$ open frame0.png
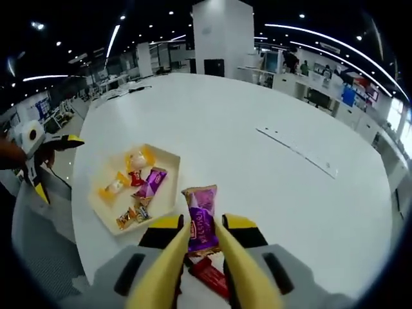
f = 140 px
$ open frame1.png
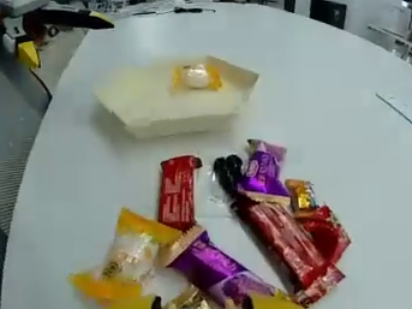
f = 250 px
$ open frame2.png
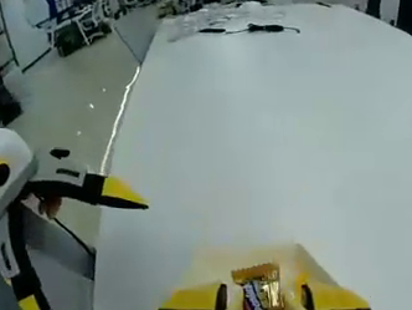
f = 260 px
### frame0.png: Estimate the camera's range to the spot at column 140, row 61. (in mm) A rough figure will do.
4359

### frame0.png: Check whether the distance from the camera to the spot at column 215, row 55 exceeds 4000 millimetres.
No

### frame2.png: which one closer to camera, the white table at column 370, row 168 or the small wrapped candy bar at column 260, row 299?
small wrapped candy bar

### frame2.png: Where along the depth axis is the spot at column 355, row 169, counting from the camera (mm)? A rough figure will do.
361

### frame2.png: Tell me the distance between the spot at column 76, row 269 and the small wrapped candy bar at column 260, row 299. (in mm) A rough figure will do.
322

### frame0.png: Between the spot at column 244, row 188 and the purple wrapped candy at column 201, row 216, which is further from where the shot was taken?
spot at column 244, row 188

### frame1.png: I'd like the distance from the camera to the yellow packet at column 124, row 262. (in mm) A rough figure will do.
141

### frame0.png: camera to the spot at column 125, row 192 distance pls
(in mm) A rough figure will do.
243

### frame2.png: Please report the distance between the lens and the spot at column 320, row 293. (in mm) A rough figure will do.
84

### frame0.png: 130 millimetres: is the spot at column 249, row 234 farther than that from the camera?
No

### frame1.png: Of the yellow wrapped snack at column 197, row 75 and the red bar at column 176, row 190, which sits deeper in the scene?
yellow wrapped snack

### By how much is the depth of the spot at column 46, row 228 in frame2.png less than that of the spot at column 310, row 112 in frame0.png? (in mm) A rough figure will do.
222

